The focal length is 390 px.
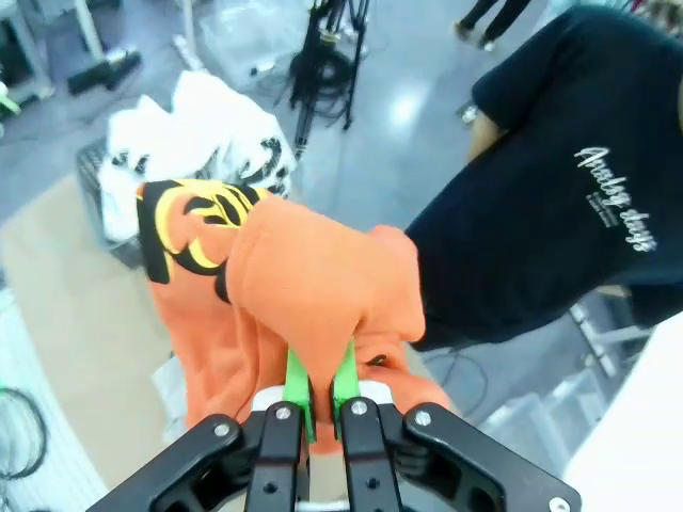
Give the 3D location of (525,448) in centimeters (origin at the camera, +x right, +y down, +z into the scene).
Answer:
(80.6, 79.5, 144.5)

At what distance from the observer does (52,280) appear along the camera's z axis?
1.933 feet

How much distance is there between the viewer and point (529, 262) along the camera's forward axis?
21.77 inches

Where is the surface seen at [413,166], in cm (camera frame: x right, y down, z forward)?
(36.0, -50.7, 189.2)

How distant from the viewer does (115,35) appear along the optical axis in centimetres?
182.9

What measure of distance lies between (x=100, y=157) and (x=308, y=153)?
129.6cm

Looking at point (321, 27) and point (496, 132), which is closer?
point (496, 132)

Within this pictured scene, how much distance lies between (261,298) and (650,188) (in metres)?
0.463

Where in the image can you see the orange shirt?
(300, 289)

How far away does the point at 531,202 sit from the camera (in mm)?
509

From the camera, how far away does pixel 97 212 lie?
575 millimetres

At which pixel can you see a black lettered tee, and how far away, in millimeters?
(555,213), 482 millimeters

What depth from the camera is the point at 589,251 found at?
18.26 inches

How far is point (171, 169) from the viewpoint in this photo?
21.26 inches

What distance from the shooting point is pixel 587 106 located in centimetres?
38.0

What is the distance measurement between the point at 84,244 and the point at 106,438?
0.358 m

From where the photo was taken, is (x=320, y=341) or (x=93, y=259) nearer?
(x=320, y=341)

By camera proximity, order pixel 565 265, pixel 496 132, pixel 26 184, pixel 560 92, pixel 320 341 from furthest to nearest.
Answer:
pixel 26 184 > pixel 496 132 > pixel 565 265 > pixel 560 92 > pixel 320 341

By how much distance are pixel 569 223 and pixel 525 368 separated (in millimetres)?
1438
